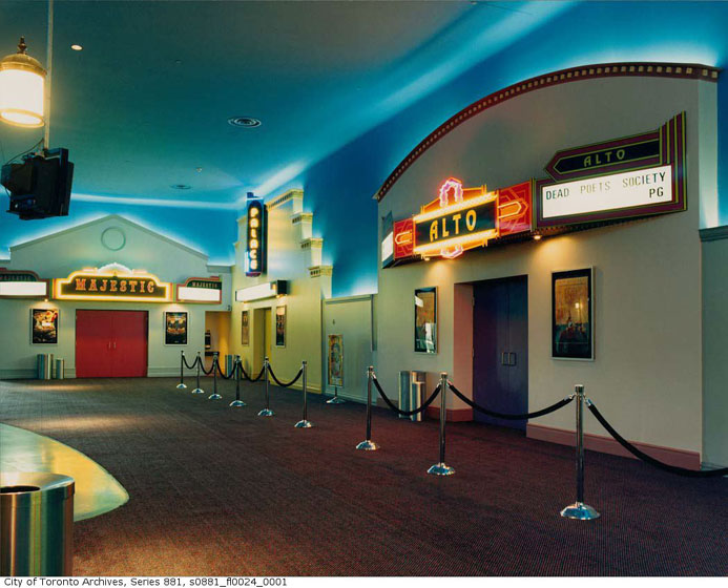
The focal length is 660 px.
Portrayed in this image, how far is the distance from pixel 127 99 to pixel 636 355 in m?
10.9

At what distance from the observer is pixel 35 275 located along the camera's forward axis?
70.5 feet

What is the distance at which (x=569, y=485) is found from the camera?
22.6 ft

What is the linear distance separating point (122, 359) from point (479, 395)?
50.8 ft

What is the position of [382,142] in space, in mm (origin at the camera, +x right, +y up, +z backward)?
(420, 3371, -14602)

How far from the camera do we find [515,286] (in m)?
11.1

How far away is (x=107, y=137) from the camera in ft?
52.9

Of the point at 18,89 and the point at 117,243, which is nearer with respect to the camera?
the point at 18,89

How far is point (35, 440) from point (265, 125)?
27.7 ft

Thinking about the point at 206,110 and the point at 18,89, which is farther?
the point at 206,110

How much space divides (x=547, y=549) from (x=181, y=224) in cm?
2189

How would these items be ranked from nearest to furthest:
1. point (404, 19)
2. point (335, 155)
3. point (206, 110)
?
point (404, 19) < point (206, 110) < point (335, 155)

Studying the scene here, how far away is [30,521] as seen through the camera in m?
3.34

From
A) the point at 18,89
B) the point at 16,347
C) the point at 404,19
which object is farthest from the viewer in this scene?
the point at 16,347

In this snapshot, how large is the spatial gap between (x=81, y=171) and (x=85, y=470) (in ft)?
46.8

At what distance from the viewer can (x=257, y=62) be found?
11.6 m

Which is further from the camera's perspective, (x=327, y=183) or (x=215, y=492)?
(x=327, y=183)

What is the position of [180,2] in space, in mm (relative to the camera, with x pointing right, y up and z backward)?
(-2652, 4205, -9484)

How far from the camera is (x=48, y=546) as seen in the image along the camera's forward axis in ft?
11.1

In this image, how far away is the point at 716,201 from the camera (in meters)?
7.61

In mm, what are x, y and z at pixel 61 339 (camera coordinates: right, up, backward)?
(-10187, -1539, -22141)

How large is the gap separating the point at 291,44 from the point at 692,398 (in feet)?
26.3

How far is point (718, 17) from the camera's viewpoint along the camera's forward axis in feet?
25.0
